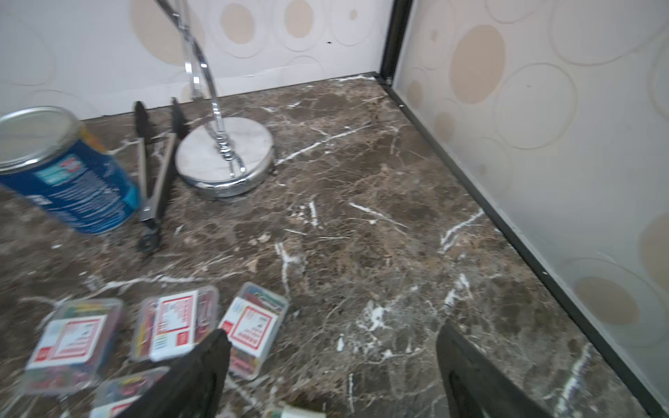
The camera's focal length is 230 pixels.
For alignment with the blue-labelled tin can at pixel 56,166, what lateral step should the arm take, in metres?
0.266 m to the left.
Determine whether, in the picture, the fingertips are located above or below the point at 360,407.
Above.
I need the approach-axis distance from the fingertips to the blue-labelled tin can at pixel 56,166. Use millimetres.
151 mm.
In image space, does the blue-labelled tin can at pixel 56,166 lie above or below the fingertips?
Above.
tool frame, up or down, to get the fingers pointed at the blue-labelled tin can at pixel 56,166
Up.
